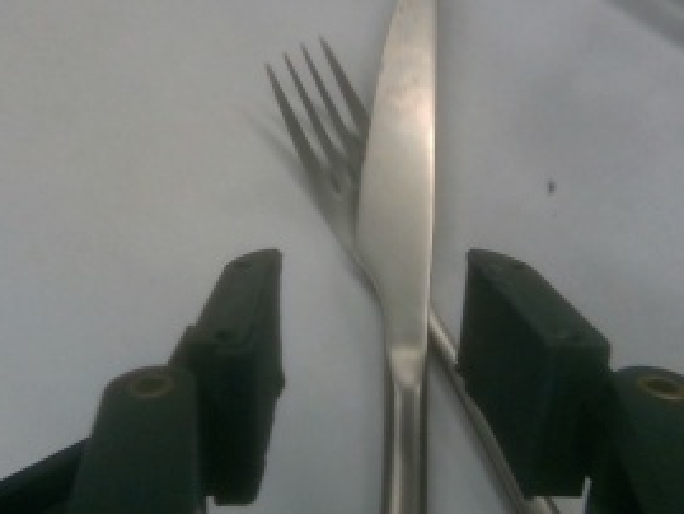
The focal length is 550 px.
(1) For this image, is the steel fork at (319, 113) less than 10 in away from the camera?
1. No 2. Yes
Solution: 2.
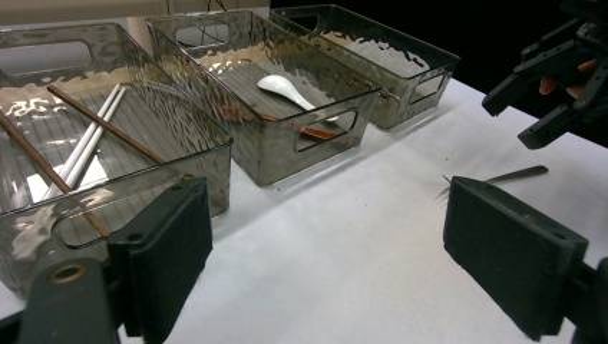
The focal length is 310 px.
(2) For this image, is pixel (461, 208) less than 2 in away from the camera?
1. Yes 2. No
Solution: 2.
